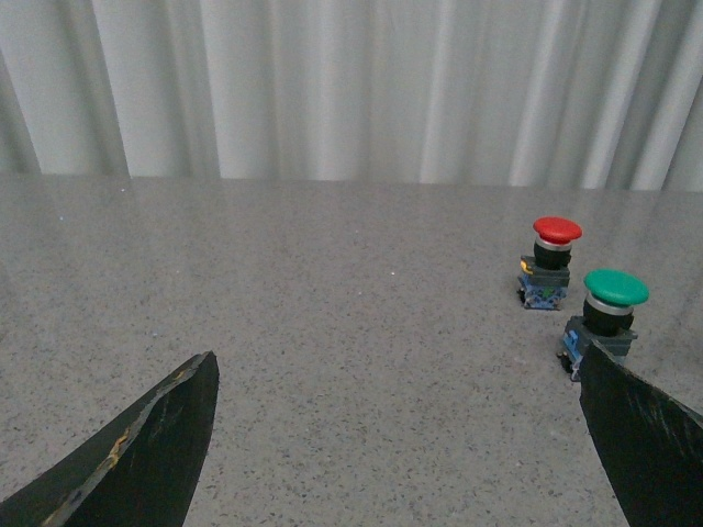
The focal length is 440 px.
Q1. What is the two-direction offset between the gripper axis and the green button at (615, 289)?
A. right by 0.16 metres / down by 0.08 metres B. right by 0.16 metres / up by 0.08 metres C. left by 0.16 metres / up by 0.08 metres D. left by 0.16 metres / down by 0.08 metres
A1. A

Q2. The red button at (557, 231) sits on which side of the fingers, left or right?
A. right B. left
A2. A

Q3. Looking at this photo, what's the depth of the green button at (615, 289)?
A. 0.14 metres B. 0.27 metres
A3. B

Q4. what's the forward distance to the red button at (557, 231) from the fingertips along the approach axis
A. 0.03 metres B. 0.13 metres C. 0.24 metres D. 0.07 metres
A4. C

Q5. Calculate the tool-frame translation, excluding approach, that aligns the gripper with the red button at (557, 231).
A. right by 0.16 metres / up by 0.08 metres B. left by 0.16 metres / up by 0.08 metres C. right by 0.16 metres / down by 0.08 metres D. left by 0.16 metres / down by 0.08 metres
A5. C

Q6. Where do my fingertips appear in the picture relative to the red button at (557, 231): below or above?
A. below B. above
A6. A

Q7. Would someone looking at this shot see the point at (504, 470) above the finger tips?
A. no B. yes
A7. A

